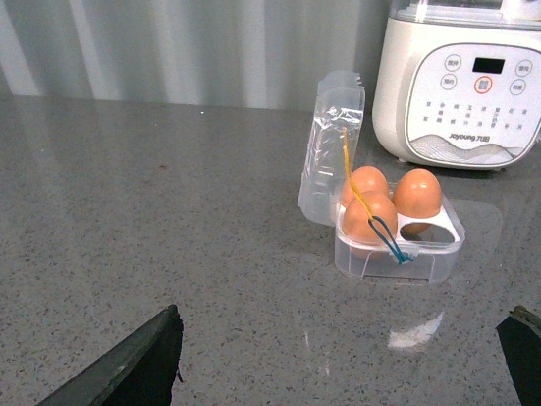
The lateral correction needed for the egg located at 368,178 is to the right.
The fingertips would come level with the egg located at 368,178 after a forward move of 23.5 centimetres.
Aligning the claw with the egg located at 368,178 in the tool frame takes 4.4 centimetres to the right and 5.3 centimetres down.
